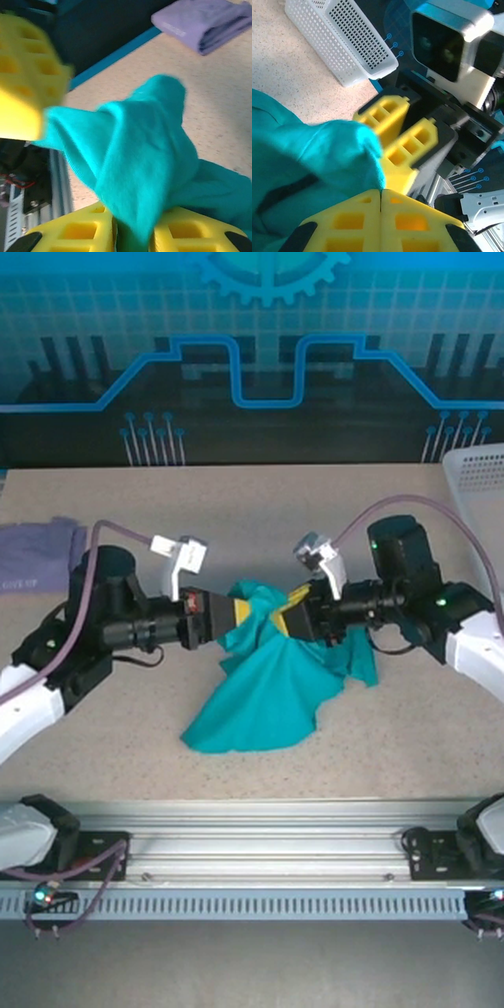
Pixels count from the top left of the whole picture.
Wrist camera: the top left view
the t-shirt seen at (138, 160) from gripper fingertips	3.1 cm
